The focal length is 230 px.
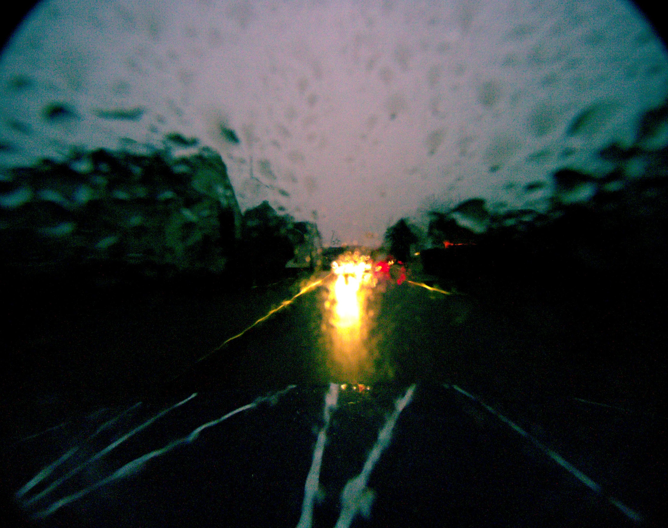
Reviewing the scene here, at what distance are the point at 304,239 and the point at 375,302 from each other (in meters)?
38.7

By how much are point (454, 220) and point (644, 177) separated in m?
24.6

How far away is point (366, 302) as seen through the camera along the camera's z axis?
10527 mm

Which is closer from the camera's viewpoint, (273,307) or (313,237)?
(273,307)

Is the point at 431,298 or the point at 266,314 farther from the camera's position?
the point at 431,298

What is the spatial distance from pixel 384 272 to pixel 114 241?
3263 cm

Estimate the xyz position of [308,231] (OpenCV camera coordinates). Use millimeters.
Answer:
(-5613, -7288, 49348)

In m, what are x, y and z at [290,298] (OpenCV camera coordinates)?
(-2.26, 1.61, 11.73)

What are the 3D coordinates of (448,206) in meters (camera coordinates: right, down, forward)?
(16.04, -8.54, 33.18)

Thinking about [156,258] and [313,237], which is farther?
[313,237]

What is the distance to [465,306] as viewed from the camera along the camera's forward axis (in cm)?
954

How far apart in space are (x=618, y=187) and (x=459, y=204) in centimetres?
2042

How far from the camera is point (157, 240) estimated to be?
1287 centimetres

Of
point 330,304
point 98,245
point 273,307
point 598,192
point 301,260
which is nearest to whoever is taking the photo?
point 273,307

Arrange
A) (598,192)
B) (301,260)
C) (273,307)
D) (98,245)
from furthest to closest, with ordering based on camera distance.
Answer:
(301,260) → (98,245) → (598,192) → (273,307)

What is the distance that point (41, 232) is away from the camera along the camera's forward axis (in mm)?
13262

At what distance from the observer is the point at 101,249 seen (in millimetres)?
13038

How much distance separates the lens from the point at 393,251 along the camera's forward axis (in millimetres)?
79015

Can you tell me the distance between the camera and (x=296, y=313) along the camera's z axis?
832cm

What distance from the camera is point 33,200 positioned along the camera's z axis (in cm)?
1329

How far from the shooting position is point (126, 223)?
12.9m

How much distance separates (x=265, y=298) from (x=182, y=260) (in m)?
6.79

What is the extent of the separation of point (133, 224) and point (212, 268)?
527 cm
